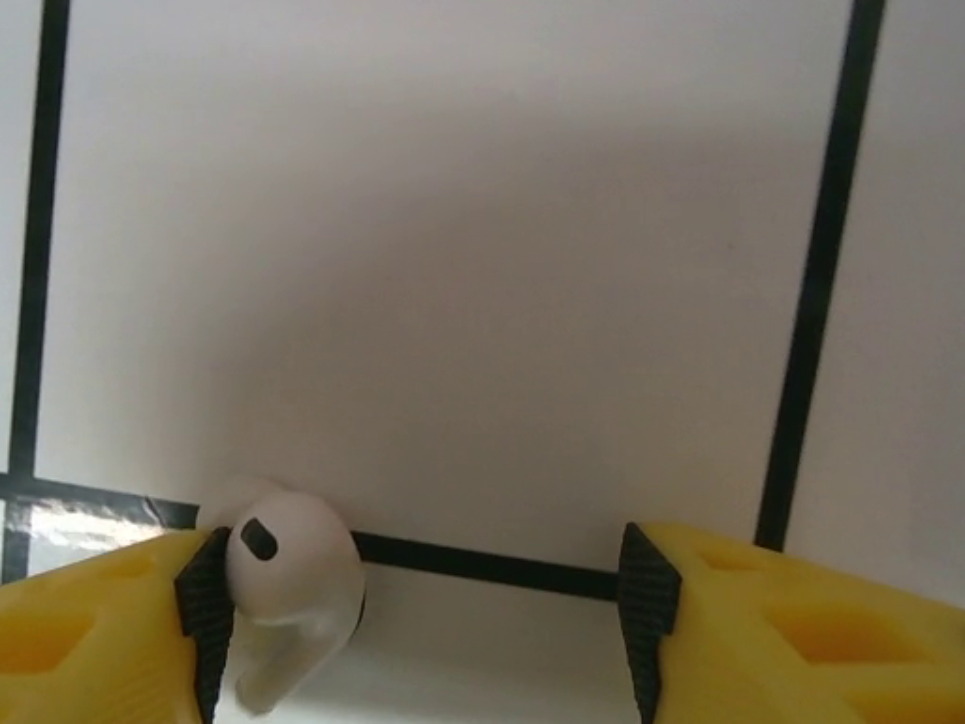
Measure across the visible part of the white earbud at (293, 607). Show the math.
Physical span ≈ 2.6 cm
Opposite edges: (268, 482), (307, 676)
Apparent span = √((307 − 268)² + (676 − 482)²) = 198 px
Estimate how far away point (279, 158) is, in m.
0.095
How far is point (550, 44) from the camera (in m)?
0.091
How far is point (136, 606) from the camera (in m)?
0.070
